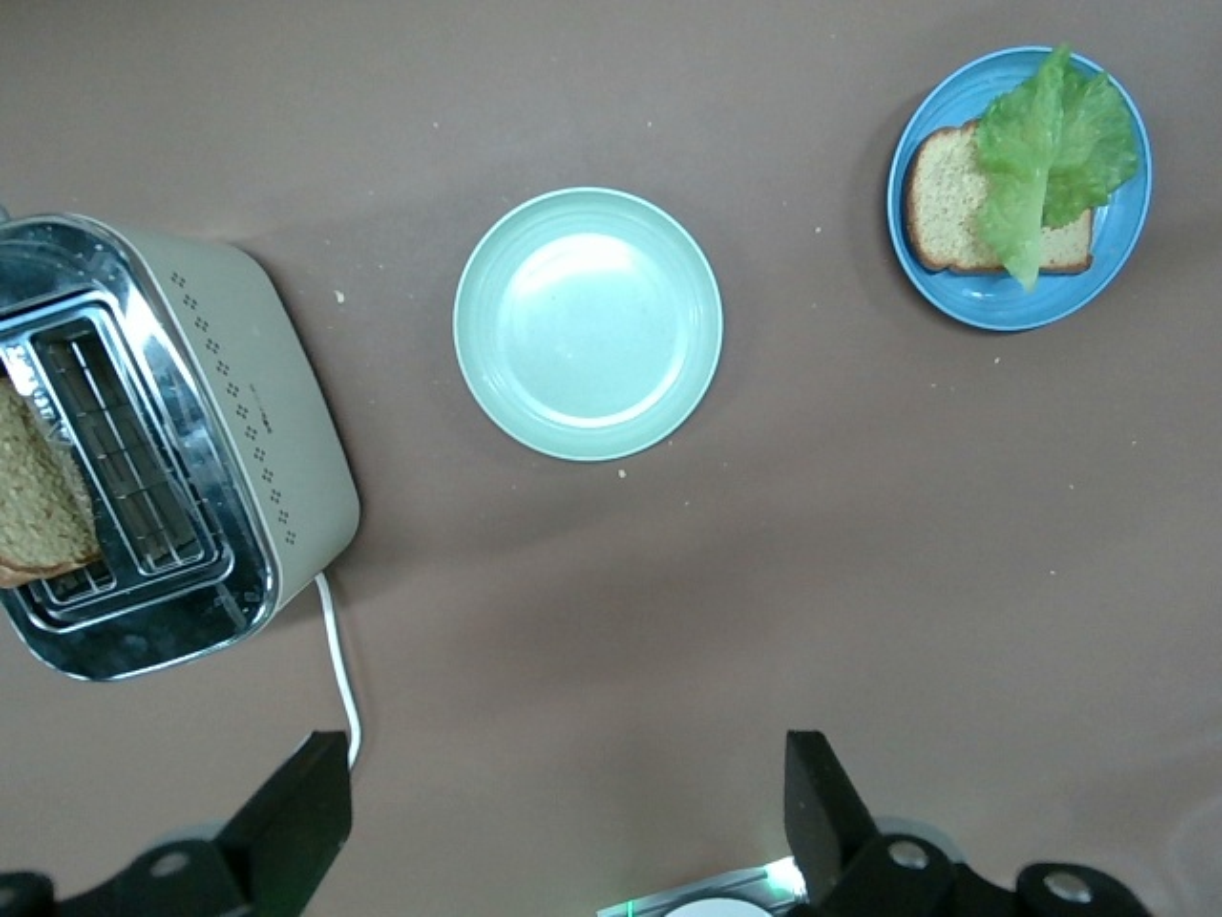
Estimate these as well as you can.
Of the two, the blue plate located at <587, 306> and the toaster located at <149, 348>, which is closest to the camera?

the toaster

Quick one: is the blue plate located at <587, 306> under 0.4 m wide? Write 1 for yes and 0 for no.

1

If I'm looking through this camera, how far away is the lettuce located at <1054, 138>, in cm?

51.6 cm

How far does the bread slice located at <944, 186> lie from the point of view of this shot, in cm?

54.0 cm

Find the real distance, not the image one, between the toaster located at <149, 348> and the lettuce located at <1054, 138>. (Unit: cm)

59.3 cm

